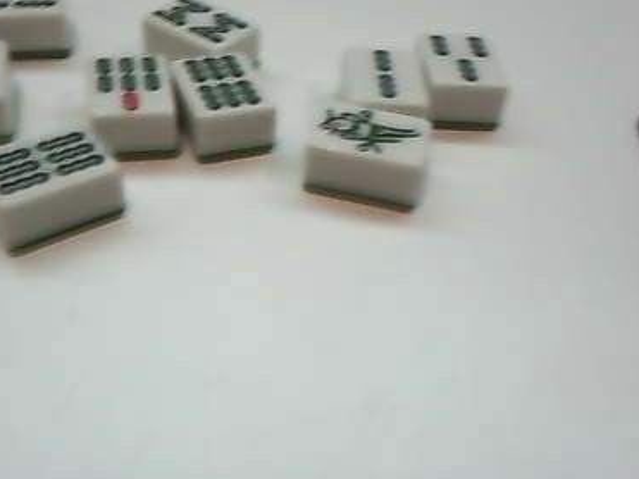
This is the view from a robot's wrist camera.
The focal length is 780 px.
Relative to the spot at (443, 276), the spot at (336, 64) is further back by 0.10 metres.
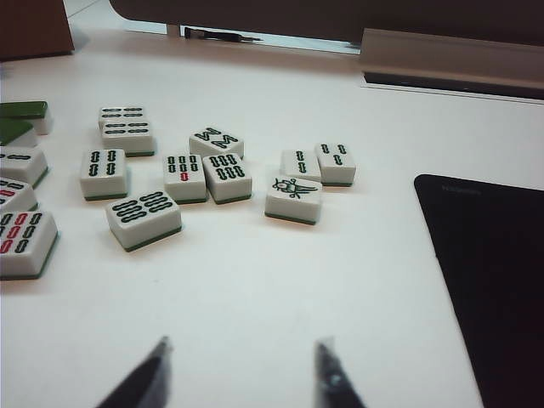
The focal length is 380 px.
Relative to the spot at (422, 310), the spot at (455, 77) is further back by 0.39 metres.
